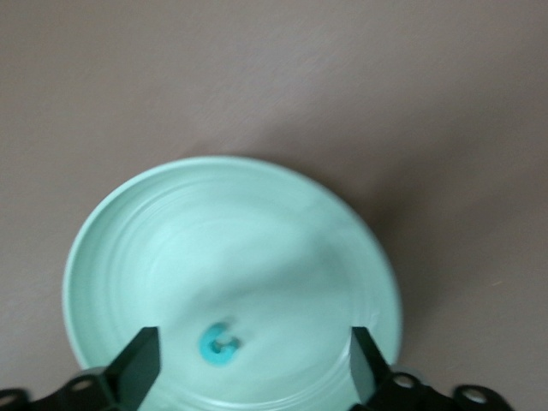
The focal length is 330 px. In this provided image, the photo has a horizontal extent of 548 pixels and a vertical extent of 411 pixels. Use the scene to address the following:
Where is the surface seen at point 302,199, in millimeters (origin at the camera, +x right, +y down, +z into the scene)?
(14, -5, 179)

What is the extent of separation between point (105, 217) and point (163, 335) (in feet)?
0.29

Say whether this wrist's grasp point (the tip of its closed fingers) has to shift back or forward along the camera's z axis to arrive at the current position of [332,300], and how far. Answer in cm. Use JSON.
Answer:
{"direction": "forward", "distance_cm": 3.5}

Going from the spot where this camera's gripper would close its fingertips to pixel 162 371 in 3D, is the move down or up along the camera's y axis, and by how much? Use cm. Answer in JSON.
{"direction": "down", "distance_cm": 4.7}

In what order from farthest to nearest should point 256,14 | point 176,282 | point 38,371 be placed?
1. point 38,371
2. point 176,282
3. point 256,14

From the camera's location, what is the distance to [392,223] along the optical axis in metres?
0.20

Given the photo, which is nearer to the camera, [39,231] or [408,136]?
[408,136]

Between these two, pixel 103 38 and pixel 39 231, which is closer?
pixel 103 38

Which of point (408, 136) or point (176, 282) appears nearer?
point (408, 136)

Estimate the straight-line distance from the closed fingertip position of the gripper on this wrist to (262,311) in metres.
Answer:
0.04

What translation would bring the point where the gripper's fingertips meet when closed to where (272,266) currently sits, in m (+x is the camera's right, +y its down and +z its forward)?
(0.008, -0.028, 0.036)

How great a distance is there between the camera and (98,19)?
184 millimetres

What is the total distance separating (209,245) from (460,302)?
15.8cm

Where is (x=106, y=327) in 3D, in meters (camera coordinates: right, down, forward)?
(-0.110, 0.076, 0.213)

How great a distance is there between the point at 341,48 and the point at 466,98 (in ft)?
0.24

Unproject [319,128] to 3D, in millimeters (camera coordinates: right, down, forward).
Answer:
(24, -45, 187)

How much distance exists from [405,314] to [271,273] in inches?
3.49

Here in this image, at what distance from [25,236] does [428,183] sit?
258 millimetres

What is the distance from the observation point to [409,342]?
213 mm

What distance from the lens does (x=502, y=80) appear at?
173mm

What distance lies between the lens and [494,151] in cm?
18.1

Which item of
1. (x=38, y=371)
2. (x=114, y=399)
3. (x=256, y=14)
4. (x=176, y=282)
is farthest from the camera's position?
(x=38, y=371)

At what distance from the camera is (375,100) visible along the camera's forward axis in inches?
7.12

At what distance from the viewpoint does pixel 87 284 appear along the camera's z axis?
20.3 cm

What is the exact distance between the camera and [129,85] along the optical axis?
19.0 cm

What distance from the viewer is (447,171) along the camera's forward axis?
0.19 m

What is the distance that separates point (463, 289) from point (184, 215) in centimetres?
17.5
